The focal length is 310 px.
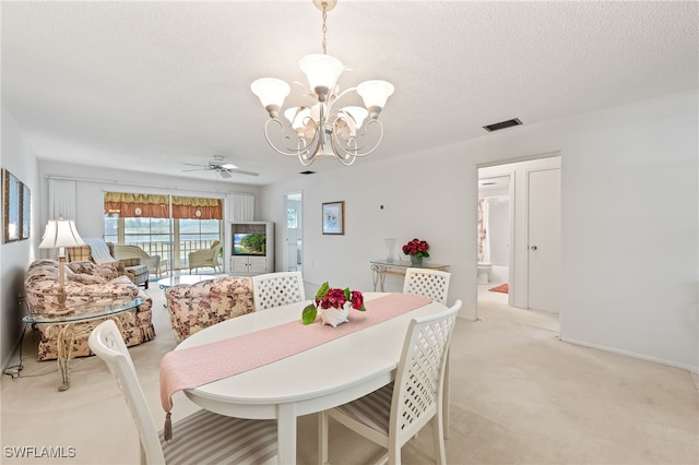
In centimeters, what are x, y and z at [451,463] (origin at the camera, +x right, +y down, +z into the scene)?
(54, 123, 162)

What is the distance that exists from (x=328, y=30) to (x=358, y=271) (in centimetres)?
420

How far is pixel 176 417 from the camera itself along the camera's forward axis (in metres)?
1.99

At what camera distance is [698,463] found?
1.62 m

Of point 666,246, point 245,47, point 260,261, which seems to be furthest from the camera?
point 260,261

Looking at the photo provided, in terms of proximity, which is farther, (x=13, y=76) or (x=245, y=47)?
(x=13, y=76)

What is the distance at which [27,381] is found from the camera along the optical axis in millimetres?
2414

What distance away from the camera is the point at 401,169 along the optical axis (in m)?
4.80

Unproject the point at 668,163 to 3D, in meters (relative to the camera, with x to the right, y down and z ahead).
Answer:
(2.81, -0.61, 2.69)

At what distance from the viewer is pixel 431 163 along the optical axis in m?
4.41

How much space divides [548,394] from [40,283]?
4.27 metres

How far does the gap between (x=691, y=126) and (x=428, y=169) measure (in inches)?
101

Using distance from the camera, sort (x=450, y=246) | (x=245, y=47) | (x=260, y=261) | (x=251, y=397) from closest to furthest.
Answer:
(x=251, y=397)
(x=245, y=47)
(x=450, y=246)
(x=260, y=261)

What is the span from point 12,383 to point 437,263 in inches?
172

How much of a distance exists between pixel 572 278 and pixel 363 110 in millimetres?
2857

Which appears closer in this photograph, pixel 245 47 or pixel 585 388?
pixel 245 47

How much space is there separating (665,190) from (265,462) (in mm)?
3691

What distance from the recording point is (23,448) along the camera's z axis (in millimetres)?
1732

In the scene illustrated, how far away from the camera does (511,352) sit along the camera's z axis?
3004 millimetres

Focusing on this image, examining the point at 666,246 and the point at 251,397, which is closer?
the point at 251,397

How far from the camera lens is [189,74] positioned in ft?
7.36

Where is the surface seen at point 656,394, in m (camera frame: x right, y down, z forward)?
(2.26, 1.19, 2.25)

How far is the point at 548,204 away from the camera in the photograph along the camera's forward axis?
170 inches
